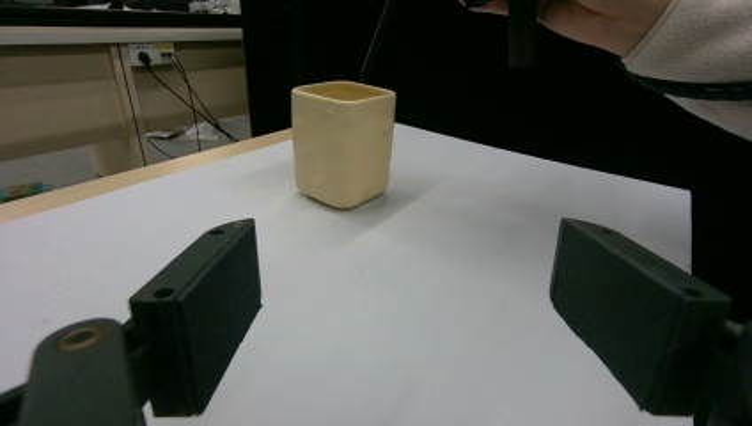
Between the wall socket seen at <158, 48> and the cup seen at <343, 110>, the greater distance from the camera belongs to the wall socket.
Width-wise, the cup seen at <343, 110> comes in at 9.7cm.
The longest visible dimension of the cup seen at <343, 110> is 14.0cm.
